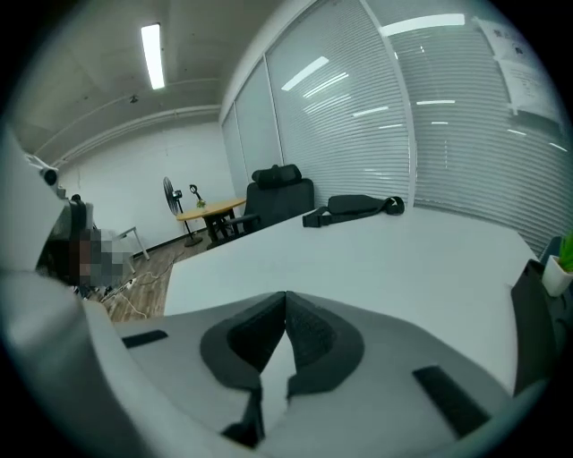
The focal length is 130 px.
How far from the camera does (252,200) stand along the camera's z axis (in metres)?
1.05

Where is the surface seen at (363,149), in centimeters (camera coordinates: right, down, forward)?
(44.4, -44.3, 65.0)

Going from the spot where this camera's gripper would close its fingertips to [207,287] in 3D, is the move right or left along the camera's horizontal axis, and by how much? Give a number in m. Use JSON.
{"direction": "left", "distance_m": 0.183}

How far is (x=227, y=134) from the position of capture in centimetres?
228.7

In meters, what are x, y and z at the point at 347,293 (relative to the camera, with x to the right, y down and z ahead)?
(0.110, 0.120, 0.216)

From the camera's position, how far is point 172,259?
6.139 ft

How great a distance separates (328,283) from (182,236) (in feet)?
11.36

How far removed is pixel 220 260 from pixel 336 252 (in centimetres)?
34.0

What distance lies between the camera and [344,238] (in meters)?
0.40

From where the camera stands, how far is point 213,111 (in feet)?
6.97

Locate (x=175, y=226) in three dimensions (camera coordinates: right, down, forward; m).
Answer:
(-2.504, -0.005, 2.537)

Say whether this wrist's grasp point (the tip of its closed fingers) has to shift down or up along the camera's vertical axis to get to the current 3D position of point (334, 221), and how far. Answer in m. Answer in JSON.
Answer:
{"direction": "up", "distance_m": 0.075}

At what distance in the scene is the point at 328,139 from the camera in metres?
0.80

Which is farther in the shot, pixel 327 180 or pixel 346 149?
pixel 327 180

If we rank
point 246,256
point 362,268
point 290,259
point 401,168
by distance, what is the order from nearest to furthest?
point 362,268 < point 290,259 < point 246,256 < point 401,168

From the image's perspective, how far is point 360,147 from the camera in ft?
2.17

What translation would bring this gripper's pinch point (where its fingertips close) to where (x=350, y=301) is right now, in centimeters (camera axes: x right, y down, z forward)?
(11.5, 7.4, 9.2)

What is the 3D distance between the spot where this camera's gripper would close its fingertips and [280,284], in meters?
0.18

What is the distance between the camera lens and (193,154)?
2.41m

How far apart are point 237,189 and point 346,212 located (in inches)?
105.85

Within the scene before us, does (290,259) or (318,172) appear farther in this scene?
(318,172)

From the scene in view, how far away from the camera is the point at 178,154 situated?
225.1cm

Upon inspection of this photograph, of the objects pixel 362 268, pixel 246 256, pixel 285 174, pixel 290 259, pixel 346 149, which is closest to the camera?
pixel 362 268

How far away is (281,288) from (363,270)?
0.583 ft

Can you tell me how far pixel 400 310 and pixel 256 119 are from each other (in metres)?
1.94

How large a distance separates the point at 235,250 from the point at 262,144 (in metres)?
1.45

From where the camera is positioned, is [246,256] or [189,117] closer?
[246,256]
